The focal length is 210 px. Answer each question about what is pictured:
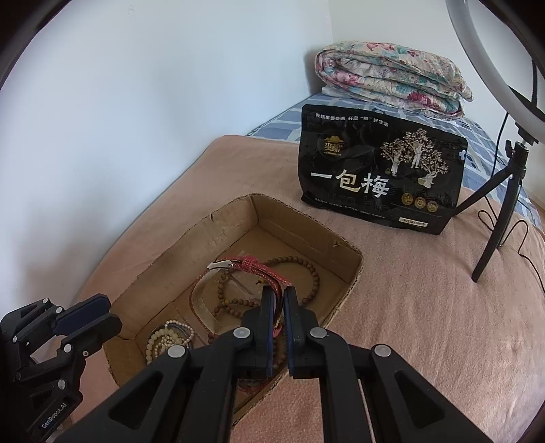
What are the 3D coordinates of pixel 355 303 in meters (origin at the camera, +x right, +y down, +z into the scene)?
(0.091, 0.075, 0.215)

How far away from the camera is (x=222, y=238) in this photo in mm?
267

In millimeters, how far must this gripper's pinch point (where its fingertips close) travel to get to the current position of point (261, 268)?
23

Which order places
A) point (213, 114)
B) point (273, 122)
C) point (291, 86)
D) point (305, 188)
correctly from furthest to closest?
1. point (291, 86)
2. point (273, 122)
3. point (213, 114)
4. point (305, 188)

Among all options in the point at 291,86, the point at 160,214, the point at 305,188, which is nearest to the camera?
the point at 305,188

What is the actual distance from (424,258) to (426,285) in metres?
0.042

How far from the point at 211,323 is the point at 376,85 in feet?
3.339

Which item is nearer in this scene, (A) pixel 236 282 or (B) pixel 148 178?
(A) pixel 236 282

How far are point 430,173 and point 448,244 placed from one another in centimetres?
11.8

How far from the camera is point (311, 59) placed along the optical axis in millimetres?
740

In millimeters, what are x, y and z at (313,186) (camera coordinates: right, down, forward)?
(57, -72, 294)

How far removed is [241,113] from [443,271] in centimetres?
61.7

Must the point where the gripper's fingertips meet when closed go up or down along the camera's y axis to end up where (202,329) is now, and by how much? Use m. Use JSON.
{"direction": "down", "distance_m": 0.069}

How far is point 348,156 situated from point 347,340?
0.736ft

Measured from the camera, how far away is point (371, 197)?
0.865 feet

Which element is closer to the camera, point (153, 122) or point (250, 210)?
point (250, 210)

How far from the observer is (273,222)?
10.73 inches

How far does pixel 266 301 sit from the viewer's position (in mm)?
104

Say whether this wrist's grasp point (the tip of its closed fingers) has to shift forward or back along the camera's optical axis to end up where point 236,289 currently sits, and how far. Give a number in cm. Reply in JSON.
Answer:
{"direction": "forward", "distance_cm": 11.0}

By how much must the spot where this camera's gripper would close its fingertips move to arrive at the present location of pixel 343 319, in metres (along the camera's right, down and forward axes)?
(0.073, 0.053, 0.076)

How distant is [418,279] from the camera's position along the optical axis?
0.709ft

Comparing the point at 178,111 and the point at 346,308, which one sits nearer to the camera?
the point at 346,308

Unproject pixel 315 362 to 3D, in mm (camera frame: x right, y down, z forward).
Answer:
(15, 47, 67)

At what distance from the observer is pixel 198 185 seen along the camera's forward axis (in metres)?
0.397

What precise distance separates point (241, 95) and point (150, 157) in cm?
33.0

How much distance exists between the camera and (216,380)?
52mm

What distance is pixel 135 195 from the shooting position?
359mm
